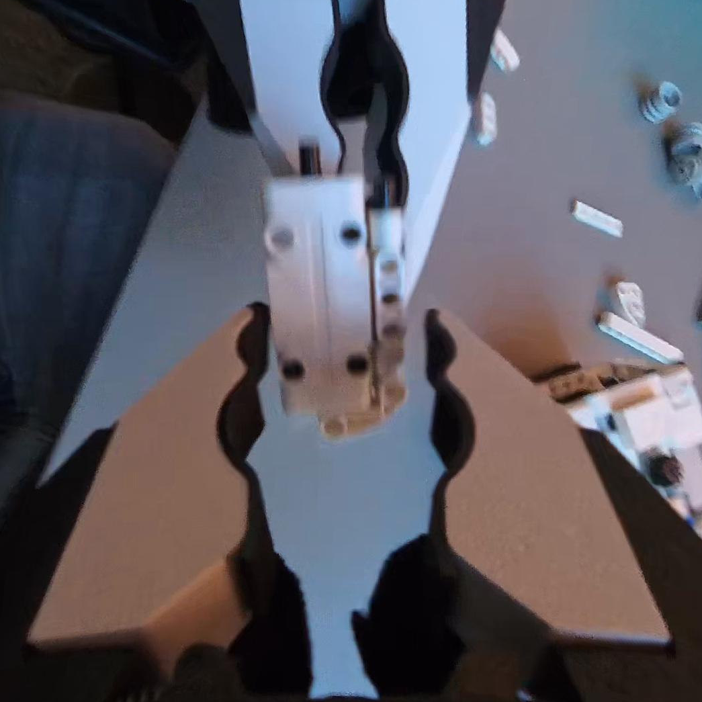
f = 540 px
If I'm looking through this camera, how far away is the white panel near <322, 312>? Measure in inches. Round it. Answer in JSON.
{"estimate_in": 5}

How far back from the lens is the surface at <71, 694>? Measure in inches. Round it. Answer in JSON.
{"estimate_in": 2}

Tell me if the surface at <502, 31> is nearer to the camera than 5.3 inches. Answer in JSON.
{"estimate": false}

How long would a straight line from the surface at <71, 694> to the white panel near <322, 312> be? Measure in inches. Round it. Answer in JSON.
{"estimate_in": 4}

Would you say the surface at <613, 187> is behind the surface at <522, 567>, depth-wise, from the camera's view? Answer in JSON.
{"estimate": true}

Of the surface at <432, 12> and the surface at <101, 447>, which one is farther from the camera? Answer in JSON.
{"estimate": "surface at <432, 12>"}

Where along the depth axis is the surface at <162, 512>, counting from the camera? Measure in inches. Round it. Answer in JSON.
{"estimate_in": 3}

